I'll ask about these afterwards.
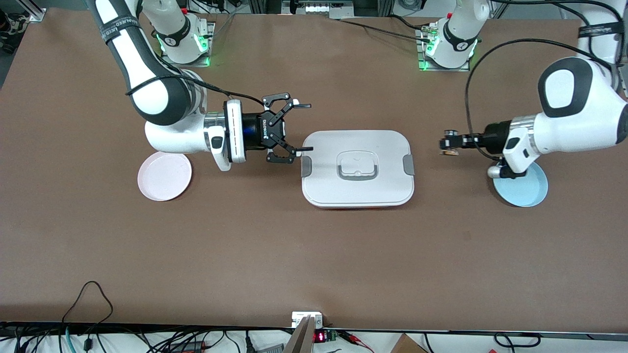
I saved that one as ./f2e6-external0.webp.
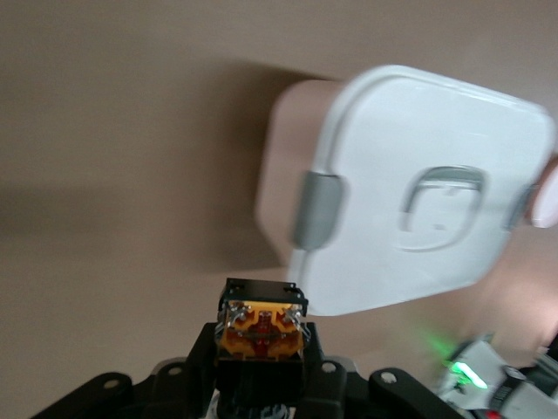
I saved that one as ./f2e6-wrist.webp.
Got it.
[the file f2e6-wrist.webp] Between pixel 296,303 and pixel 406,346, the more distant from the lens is pixel 406,346.
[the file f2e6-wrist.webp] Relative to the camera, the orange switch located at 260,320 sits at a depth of 13.1 cm.
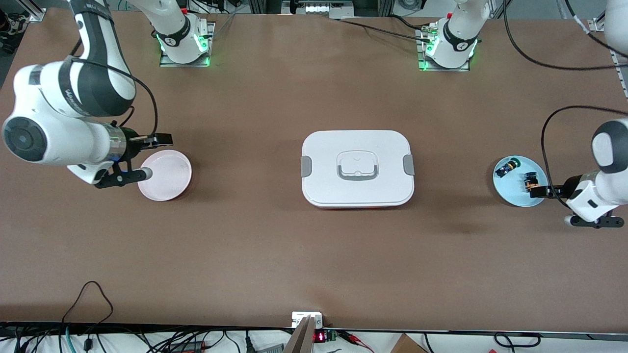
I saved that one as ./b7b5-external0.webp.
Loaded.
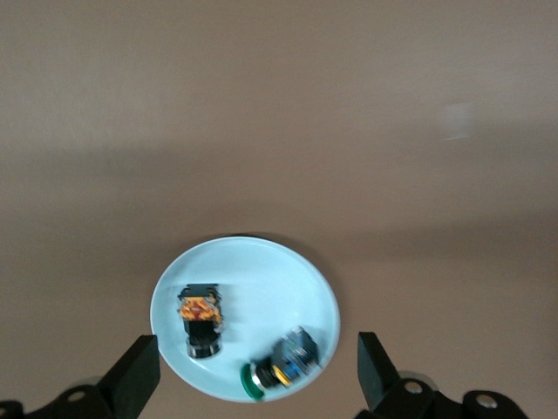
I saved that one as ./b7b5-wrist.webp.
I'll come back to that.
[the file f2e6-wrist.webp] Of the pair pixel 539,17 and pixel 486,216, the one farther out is pixel 539,17.
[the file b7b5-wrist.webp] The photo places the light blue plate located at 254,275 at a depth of 33.3 cm.
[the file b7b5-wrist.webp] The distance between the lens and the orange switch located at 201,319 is 31.6 cm.
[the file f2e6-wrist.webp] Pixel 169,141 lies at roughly 34.2 cm from the camera.
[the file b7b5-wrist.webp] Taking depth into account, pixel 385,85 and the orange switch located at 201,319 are 26.5 cm apart.
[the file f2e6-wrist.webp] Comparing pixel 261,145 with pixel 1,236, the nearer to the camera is pixel 1,236.
